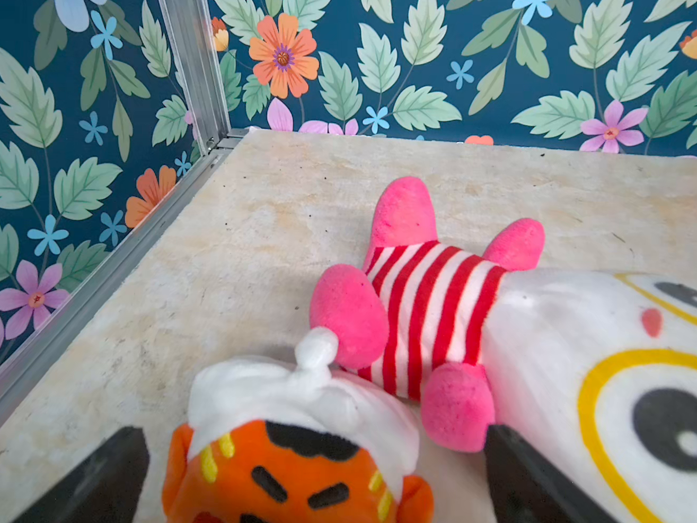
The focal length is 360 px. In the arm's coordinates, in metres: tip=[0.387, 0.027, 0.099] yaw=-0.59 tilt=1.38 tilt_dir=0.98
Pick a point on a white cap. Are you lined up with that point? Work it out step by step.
White cap: at (247, 389)
Where the gripper would land, going straight down: (324, 490)
Gap right in the image ≈ -0.029 m
Gap up in the image ≈ 0.030 m
Image right, in the arm's axes = (cos(yaw), sin(yaw)) = (cos(-0.59), sin(-0.59)) = (0.831, -0.556)
Image up, in the arm's axes = (-sin(yaw), cos(yaw)) = (0.556, 0.831)
Move = gap right × image right + gap up × image up = -0.029 × (0.831, -0.556) + 0.030 × (0.556, 0.831) = (-0.007, 0.041) m
New position = tip + move = (0.387, 0.027) + (-0.007, 0.041) = (0.380, 0.068) m
Distance to move = √((-0.007)² + 0.041²) = 0.042 m
Lined up (within 0.02 m)? 0.042 ≥ 0.02, so no
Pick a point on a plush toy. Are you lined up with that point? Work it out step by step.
Plush toy: at (292, 457)
Where the gripper would land, going straight down: (324, 490)
Gap right in the image ≈ -0.011 m
Gap up in the image ≈ 0.009 m
Image right, in the arm's axes = (cos(yaw), sin(yaw)) = (cos(-0.59), sin(-0.59)) = (0.831, -0.556)
Image up, in the arm's axes = (-sin(yaw), cos(yaw)) = (0.556, 0.831)
Move = gap right × image right + gap up × image up = -0.011 × (0.831, -0.556) + 0.009 × (0.556, 0.831) = (-0.004, 0.014) m
New position = tip + move = (0.387, 0.027) + (-0.004, 0.014) = (0.383, 0.041) m
Distance to move = √((-0.004)² + 0.014²) = 0.015 m
Lined up (within 0.02 m)? 0.015 < 0.02, so yes
